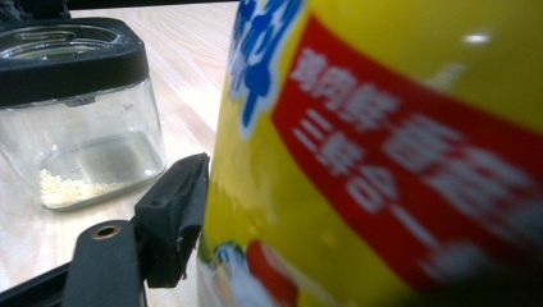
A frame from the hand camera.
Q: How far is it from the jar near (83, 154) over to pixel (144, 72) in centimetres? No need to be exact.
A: About 5 cm.
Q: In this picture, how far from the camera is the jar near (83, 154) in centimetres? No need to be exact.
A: About 14 cm.
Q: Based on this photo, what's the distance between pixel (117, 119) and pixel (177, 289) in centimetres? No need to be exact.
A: About 9 cm.
